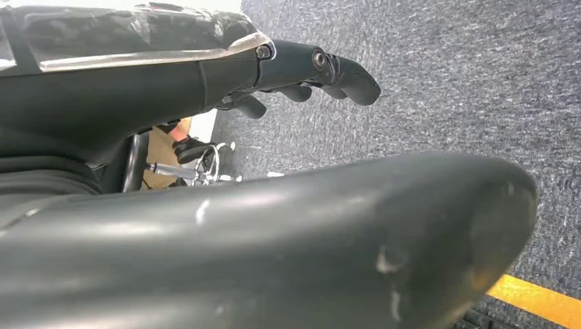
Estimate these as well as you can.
Q: The point at (x=471, y=86) further away than the point at (x=520, y=282)?
A: Yep
Q: The point at (x=427, y=142) further away than the point at (x=567, y=137)?
A: Yep
Q: The point at (x=484, y=110) further away than the point at (x=577, y=188)?
A: Yep
Q: Using depth, how far is the point at (x=567, y=137) from the point at (x=402, y=109)? Reply in plain English.
A: The direct distance between the point at (x=567, y=137) and the point at (x=402, y=109) works out to 0.343 m.
Q: Tell me the distance between the camera and the point at (x=402, y=109). Reply in plain English.
A: From where the picture was taken, the point at (x=402, y=109) is about 0.759 m away.
